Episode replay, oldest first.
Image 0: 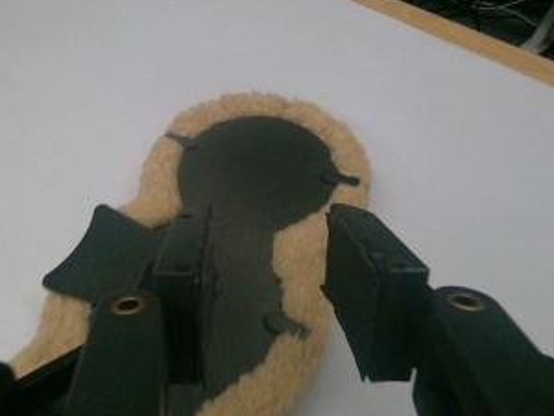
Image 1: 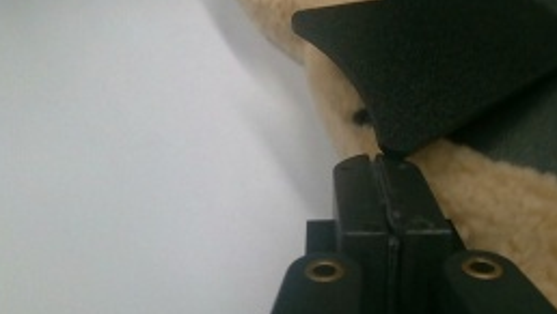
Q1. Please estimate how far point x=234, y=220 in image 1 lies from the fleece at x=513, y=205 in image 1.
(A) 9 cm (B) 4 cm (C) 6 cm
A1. (A)

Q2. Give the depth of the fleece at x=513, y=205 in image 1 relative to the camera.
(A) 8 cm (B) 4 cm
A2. (A)

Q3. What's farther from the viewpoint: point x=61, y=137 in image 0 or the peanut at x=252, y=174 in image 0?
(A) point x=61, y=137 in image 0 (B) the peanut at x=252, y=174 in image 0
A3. (A)

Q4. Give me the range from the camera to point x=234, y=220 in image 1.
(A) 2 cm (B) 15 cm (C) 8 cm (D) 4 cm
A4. (B)

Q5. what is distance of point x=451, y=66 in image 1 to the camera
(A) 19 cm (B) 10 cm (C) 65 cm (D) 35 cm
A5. (B)

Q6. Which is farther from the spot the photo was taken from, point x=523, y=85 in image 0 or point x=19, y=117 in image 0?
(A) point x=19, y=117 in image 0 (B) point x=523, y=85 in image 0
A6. (B)

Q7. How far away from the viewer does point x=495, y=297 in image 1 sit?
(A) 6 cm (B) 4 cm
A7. (A)

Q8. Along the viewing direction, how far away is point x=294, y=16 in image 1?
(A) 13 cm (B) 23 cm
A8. (A)

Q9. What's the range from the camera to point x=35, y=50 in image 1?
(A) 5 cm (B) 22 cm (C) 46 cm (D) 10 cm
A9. (B)

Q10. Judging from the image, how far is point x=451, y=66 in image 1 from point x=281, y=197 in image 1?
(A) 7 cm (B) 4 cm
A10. (A)

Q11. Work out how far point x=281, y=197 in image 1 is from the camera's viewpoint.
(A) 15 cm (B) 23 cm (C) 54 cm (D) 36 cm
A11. (A)

